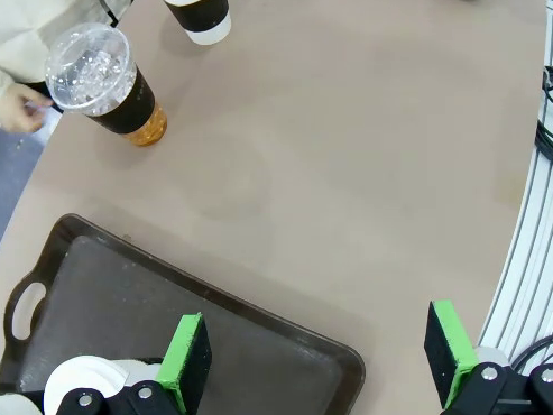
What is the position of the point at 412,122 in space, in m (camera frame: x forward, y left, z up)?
(0.445, -0.157, 0.096)

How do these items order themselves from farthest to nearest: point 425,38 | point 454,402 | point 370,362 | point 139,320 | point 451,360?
point 425,38 → point 139,320 → point 370,362 → point 451,360 → point 454,402

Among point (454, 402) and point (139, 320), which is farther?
point (139, 320)

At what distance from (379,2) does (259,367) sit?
0.474m

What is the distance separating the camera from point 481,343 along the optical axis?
1.693ft

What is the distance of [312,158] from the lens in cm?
45.0

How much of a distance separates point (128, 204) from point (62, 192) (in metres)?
0.105

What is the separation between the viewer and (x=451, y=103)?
0.444 m

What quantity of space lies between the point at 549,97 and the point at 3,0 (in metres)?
0.869

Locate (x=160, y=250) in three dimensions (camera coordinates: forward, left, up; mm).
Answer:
(448, 131, -50)

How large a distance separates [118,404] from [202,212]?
366 millimetres

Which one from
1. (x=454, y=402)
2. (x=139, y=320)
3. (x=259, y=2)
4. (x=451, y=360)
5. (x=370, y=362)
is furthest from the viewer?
(x=259, y=2)

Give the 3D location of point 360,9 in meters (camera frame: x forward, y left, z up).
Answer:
(0.486, -0.114, 0.260)

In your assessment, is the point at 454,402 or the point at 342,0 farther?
the point at 342,0

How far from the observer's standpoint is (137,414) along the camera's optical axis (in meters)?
0.088

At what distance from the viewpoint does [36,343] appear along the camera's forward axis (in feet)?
1.428

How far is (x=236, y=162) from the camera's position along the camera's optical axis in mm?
460

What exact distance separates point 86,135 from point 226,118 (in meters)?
0.194

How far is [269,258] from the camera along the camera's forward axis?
0.432 m

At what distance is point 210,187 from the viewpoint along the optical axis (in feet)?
1.500

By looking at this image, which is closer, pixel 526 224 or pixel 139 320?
pixel 139 320

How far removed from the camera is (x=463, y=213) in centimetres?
41.6

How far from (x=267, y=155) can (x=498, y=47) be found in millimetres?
340
